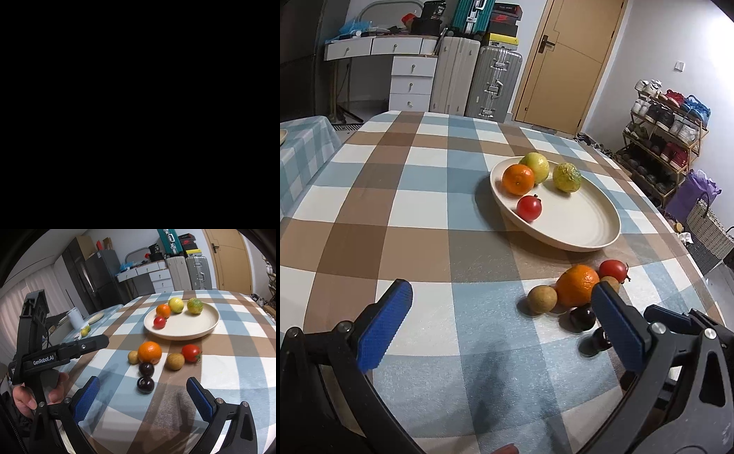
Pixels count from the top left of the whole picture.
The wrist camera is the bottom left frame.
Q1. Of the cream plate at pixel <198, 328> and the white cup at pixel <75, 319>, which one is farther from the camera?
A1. the white cup

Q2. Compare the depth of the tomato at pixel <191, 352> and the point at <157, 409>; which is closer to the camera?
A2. the point at <157, 409>

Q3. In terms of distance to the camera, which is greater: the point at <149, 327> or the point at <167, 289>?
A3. the point at <167, 289>

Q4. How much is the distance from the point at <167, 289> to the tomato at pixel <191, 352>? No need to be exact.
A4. approximately 182 cm

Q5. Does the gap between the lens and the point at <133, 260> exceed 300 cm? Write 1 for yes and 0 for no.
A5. 0

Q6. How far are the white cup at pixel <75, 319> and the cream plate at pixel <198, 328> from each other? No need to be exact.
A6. approximately 115 cm

